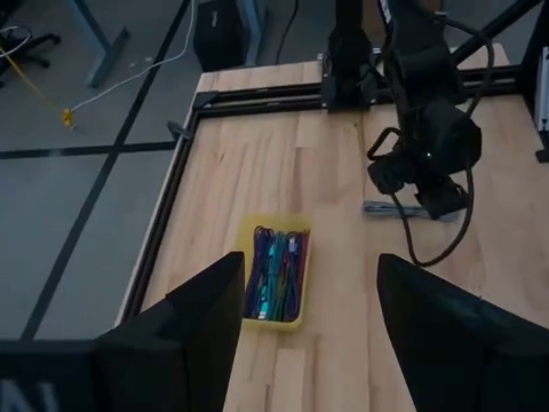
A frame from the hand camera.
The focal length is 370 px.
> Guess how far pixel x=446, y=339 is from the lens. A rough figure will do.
7cm
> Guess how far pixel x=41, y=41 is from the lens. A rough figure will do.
323cm
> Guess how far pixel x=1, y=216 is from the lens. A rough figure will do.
217cm
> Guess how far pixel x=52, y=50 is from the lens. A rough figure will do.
323cm
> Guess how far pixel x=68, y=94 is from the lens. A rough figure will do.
280cm
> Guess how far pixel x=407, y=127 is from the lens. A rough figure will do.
50cm
